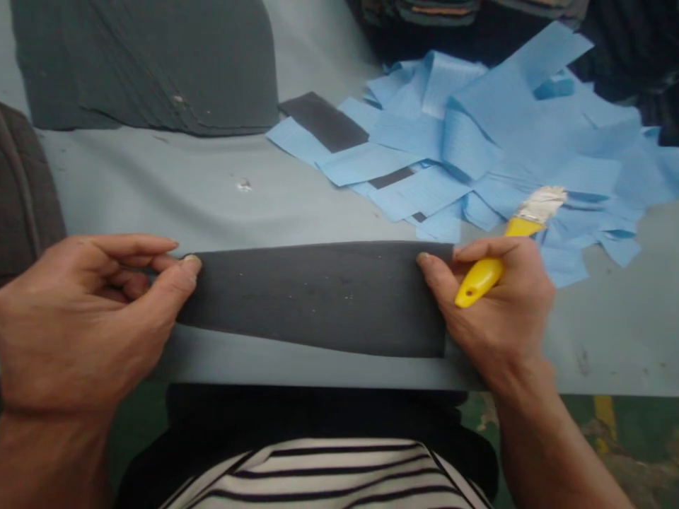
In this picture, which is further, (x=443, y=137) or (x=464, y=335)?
(x=443, y=137)

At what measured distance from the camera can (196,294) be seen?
184 millimetres

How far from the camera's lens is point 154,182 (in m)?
0.200

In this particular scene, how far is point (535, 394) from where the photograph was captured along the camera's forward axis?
0.479ft

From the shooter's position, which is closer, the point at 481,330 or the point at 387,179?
the point at 481,330

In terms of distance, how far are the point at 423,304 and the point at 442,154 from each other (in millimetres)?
203

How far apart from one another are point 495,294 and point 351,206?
0.154 metres

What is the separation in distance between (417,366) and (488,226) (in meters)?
0.193

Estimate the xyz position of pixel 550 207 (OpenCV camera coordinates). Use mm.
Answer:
(173, -51, 180)

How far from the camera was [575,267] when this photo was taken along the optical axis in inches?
9.27

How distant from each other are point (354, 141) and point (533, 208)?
183 millimetres

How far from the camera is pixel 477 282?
0.520 feet

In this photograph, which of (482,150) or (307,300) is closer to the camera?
(307,300)

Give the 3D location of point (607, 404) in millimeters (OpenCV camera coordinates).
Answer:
(1384, 1026, 1094)

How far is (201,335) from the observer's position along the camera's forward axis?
17.5 cm

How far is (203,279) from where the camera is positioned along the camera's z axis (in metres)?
0.186

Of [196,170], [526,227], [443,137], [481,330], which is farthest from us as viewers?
[443,137]

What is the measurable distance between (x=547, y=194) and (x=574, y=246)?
0.108m

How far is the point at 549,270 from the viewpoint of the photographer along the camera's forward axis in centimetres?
23.0

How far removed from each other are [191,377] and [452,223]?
0.290 meters

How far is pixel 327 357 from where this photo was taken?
7.11 inches

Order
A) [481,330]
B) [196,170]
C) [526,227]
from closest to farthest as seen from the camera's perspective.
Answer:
[481,330]
[526,227]
[196,170]

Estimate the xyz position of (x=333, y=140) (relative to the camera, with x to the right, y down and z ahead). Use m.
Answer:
(-0.006, -0.151, 0.228)
